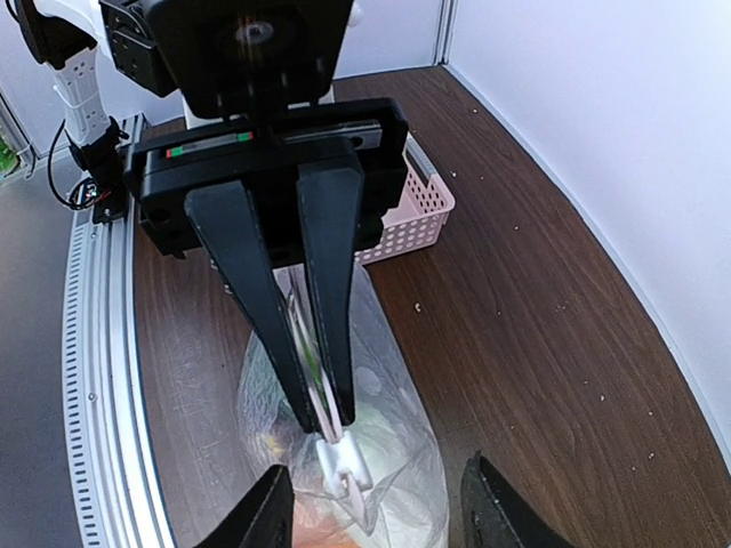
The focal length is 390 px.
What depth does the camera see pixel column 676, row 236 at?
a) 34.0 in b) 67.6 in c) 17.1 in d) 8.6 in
c
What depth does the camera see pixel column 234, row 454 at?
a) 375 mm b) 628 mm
a
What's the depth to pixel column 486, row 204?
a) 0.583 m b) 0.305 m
a
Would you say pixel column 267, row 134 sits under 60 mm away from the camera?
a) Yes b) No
b
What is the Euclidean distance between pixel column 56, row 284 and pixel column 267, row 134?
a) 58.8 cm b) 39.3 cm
a
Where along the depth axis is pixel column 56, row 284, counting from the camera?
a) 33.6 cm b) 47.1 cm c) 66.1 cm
b
